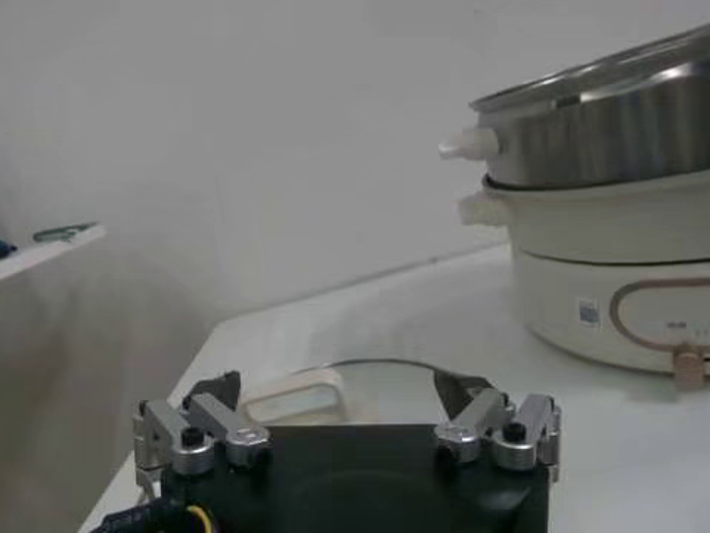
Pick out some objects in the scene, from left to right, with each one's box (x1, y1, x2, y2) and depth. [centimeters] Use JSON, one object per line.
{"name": "small green object", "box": [32, 221, 97, 242], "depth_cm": 60.3}
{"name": "white plastic handle", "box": [438, 127, 500, 161], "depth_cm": 39.6}
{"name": "white plastic handle", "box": [458, 190, 512, 227], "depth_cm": 42.7}

